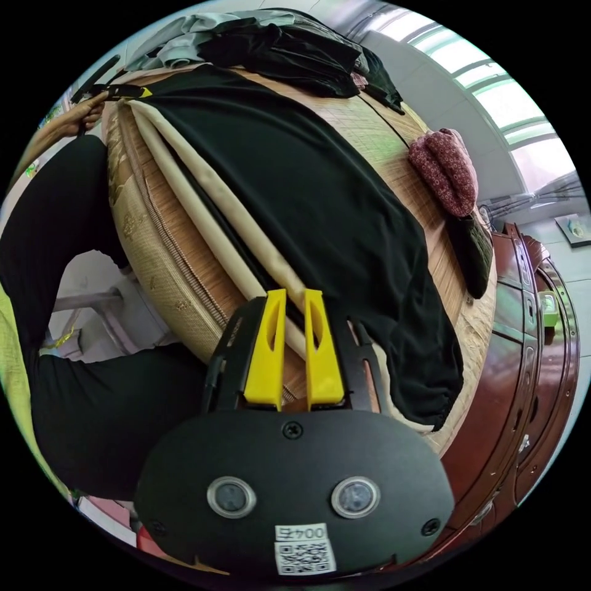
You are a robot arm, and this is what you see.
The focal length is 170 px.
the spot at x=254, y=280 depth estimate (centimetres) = 18.1
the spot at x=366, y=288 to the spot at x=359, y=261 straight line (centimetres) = 4.2
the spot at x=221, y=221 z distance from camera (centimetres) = 17.5
